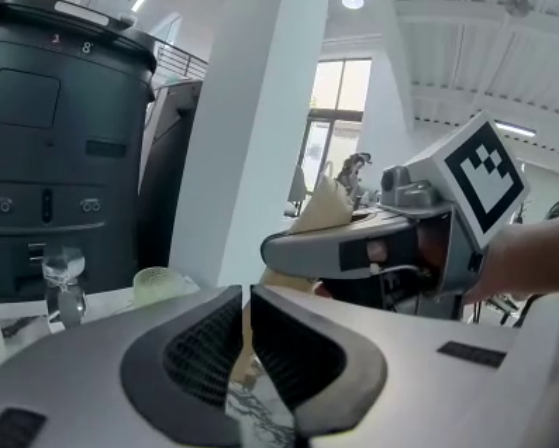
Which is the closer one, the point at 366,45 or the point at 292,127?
the point at 292,127

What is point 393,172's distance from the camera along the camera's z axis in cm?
16.7

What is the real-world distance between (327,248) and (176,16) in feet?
21.48

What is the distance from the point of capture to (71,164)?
1.152 feet

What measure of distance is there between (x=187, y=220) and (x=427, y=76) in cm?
377.4

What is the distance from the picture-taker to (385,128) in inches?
175.98

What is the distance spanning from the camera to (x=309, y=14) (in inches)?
15.24

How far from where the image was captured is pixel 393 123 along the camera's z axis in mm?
4345

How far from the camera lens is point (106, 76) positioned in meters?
0.34

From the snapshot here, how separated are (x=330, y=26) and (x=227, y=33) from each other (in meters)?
5.50

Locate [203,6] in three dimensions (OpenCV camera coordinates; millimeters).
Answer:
(-1731, -5420, 3381)

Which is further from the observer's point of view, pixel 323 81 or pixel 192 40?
pixel 323 81

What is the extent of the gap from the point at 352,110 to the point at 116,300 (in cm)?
594.3

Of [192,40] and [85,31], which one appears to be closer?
[85,31]

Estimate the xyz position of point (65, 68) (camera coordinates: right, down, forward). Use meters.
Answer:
(-0.472, -0.329, 0.244)

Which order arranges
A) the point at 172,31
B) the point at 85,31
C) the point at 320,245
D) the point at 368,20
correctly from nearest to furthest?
the point at 320,245 < the point at 85,31 < the point at 368,20 < the point at 172,31

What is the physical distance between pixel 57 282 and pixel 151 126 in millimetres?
967

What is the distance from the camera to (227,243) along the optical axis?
1.525 ft

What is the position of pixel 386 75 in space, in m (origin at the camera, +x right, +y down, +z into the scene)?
(2.685, -3.343, 4.102)

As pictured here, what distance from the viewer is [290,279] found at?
172mm

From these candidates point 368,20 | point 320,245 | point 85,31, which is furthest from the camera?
point 368,20

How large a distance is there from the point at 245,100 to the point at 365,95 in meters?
5.59

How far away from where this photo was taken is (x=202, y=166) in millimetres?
503
